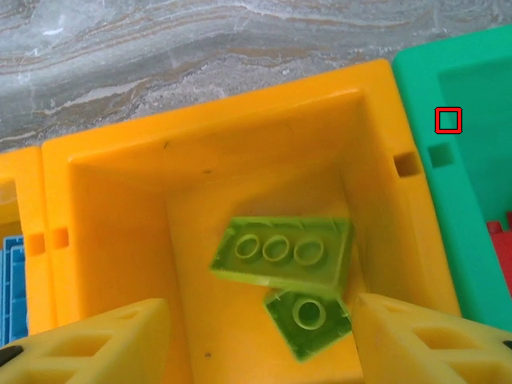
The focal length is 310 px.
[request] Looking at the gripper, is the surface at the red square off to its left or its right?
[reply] Right
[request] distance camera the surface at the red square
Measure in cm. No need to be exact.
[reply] Around 9 centimetres
